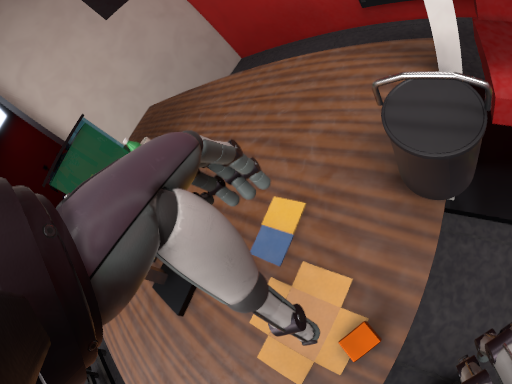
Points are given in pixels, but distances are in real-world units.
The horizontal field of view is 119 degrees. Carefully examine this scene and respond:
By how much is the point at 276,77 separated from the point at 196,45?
2792mm

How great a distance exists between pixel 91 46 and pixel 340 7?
2.859 meters

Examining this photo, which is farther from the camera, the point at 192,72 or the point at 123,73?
the point at 192,72

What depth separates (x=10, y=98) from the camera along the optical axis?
1524 millimetres

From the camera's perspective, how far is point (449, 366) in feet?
2.207

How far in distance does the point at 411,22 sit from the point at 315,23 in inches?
45.70

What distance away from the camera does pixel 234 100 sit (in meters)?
1.067

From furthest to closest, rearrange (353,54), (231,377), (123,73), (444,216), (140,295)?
(123,73) → (444,216) → (140,295) → (353,54) → (231,377)

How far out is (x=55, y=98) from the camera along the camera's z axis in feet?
6.286

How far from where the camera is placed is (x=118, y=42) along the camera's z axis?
2.272m

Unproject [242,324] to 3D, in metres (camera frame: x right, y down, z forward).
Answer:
(-0.032, 0.311, 0.523)

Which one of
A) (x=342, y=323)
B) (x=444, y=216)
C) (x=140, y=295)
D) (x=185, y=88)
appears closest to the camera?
(x=342, y=323)

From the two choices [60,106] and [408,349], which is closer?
[408,349]

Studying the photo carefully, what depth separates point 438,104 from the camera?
311 mm

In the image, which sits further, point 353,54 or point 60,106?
point 60,106

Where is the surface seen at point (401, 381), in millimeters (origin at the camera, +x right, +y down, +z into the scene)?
(685, 892, 775)

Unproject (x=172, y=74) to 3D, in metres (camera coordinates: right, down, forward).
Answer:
(-1.103, -1.552, 2.883)

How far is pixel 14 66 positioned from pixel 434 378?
4.096m

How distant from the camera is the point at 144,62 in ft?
8.453

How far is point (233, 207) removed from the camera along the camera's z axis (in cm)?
73.1

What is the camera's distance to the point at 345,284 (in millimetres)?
432

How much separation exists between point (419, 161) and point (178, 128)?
1.255 m

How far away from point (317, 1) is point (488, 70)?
2.335m
